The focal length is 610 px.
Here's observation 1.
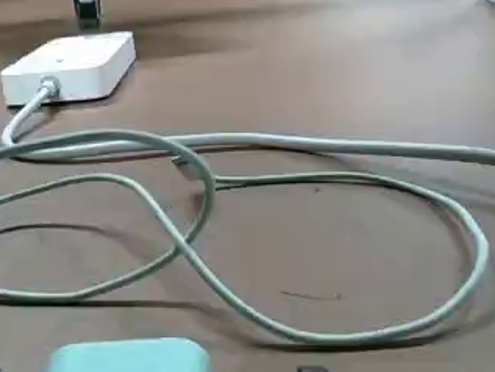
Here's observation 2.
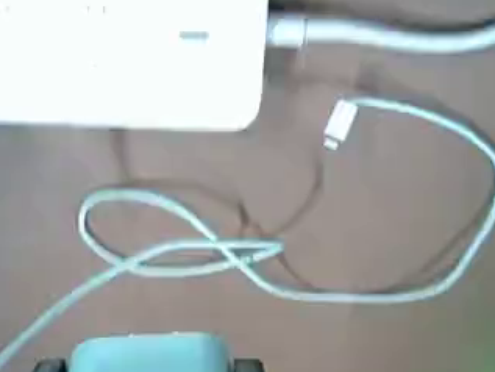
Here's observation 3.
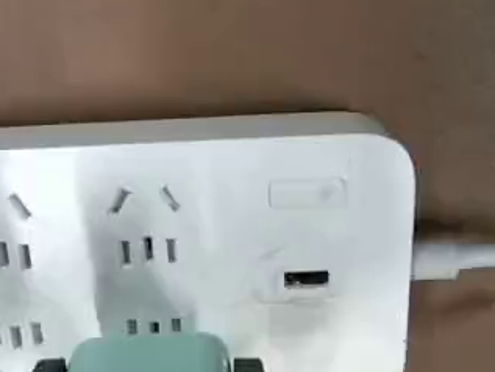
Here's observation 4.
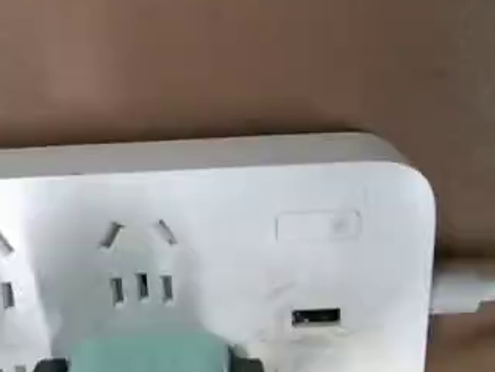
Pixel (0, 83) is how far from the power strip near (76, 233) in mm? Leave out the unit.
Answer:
49
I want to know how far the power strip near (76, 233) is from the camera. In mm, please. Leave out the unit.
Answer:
145
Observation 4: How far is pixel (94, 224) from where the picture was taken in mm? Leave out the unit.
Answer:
145
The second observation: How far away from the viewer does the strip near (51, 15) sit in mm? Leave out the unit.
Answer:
242
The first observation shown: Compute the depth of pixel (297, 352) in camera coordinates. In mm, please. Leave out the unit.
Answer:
185
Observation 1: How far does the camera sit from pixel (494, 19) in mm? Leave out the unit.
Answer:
657
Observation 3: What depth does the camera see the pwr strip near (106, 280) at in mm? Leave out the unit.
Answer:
168
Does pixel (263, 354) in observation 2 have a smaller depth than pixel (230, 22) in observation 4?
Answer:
nope
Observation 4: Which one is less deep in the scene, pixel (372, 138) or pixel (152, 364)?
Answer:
pixel (152, 364)
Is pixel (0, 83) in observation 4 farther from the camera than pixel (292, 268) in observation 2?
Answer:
nope
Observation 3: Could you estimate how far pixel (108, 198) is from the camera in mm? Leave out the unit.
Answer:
161
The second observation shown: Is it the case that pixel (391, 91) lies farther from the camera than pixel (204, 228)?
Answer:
nope
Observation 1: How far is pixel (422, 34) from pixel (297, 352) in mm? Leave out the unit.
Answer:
493
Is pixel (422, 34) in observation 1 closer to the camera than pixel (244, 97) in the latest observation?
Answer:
nope
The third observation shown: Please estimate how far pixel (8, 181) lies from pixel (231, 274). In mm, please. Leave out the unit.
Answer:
66
